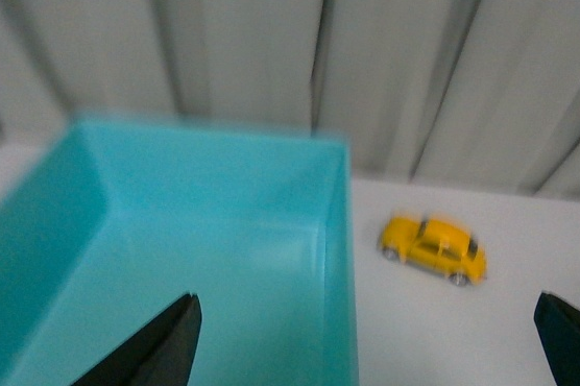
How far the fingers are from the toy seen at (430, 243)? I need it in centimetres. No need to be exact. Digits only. 30
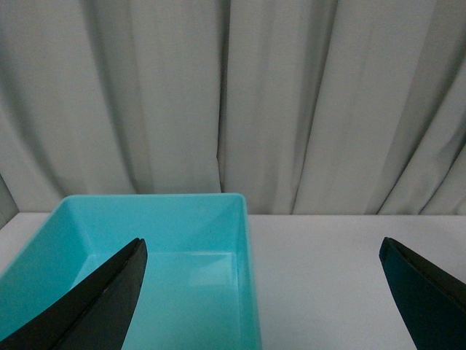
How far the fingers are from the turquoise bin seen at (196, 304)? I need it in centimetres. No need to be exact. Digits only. 30
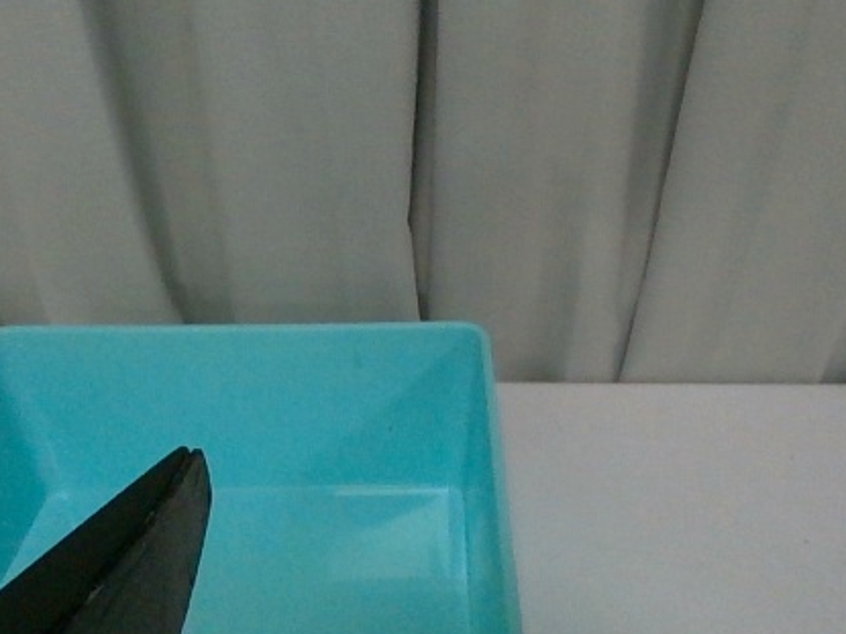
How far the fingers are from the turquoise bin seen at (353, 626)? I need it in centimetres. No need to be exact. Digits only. 30
